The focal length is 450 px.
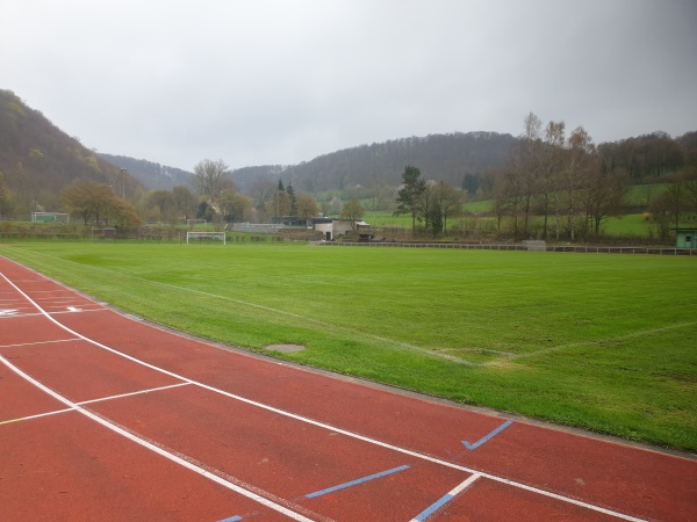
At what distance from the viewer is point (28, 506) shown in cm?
489

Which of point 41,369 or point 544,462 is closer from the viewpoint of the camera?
point 544,462

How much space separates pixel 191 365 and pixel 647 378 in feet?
32.6

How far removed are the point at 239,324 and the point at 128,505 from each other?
9.75m

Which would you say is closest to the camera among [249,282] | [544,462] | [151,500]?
[151,500]

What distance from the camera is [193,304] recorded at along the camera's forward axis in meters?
18.5

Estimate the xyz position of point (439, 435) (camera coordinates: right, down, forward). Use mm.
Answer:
(1373, 2632, 6785)

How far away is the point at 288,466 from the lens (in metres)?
5.76

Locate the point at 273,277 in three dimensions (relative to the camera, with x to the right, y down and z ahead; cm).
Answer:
(-471, 106, 2834)

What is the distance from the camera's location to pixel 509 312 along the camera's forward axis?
17.0 metres

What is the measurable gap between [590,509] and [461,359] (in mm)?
6088

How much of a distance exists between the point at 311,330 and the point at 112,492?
28.9 ft

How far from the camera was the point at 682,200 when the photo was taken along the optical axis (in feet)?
257

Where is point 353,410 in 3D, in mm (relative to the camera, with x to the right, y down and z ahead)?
(90, 2560, 7730)

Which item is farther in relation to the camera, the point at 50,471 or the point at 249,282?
the point at 249,282

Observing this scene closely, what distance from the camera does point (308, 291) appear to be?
22.5 m

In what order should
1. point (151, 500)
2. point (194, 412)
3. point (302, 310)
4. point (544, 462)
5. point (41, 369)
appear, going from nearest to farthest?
1. point (151, 500)
2. point (544, 462)
3. point (194, 412)
4. point (41, 369)
5. point (302, 310)

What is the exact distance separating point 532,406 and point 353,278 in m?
20.5

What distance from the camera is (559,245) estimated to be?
72312mm

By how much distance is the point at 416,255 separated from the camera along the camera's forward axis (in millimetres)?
54906

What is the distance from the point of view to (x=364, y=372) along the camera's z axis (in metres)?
9.68

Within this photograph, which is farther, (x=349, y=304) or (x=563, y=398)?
(x=349, y=304)

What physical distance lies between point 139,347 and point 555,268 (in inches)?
1267
